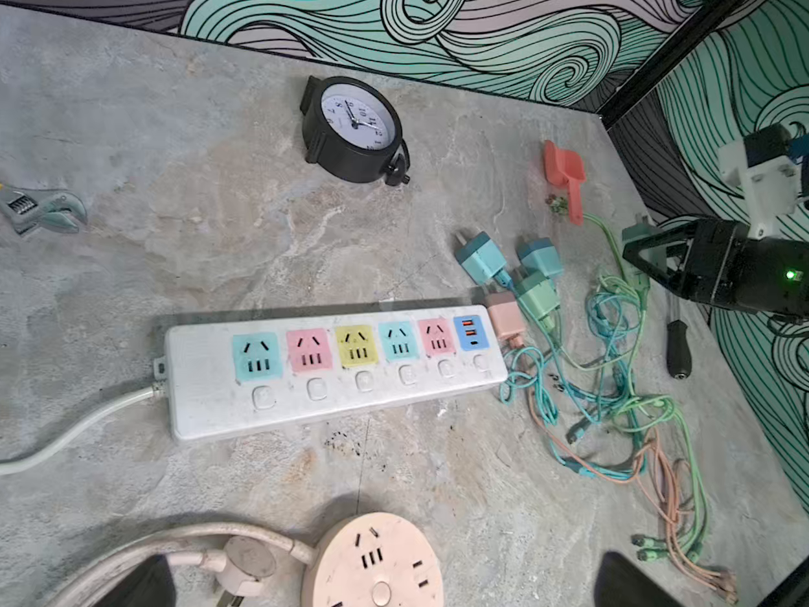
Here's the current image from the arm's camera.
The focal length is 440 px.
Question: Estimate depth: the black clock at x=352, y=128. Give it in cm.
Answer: I'd say 47.2cm.

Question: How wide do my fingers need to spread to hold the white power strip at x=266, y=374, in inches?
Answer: Approximately 3.1in.

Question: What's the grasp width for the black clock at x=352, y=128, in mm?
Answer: Around 109mm across.

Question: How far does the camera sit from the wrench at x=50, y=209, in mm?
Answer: I'd say 329mm.

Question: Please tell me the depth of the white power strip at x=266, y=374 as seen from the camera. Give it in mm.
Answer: 330mm.

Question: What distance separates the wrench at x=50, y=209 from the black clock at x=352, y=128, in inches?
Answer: 11.2in or so.

